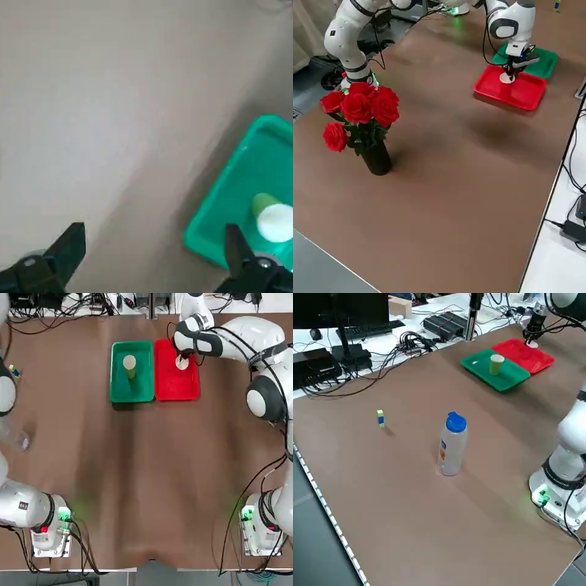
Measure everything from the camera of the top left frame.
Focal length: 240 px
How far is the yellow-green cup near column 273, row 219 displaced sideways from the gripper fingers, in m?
right: 0.178 m
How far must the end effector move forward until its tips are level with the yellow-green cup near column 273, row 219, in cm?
22.9 cm
